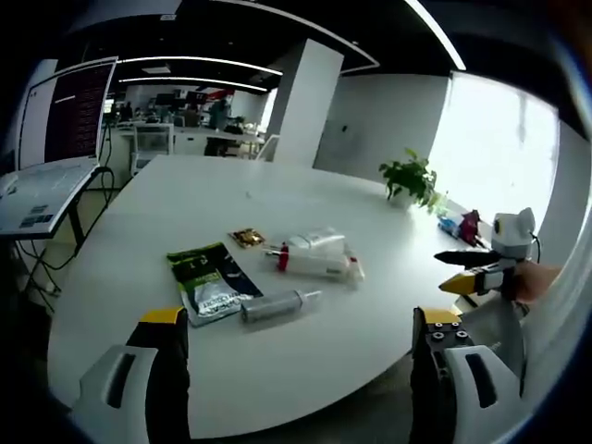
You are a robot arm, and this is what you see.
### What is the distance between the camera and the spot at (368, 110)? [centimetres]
About 285.0 cm.

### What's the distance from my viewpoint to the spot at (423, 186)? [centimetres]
I'd say 91.2 cm.

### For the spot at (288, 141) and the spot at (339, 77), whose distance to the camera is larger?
The spot at (339, 77) is further.

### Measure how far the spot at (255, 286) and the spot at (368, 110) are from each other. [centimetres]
Looks like 349.3 cm.

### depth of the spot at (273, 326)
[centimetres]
Estimated at 24.2 cm.

